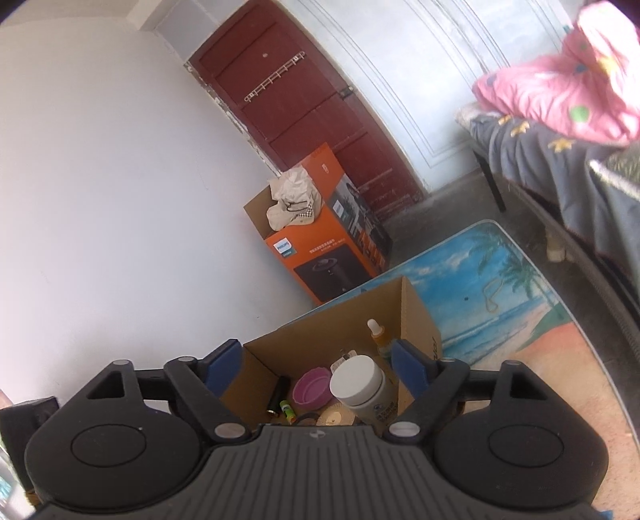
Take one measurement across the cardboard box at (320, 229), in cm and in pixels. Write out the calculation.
Real size ≈ 56.2 cm
Opposite edges: (278, 258), (363, 201)
Size in the image = √((363 - 278)² + (258 - 201)²) = 102 px
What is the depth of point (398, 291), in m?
0.36
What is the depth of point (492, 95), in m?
0.65
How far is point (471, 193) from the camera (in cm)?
157.4
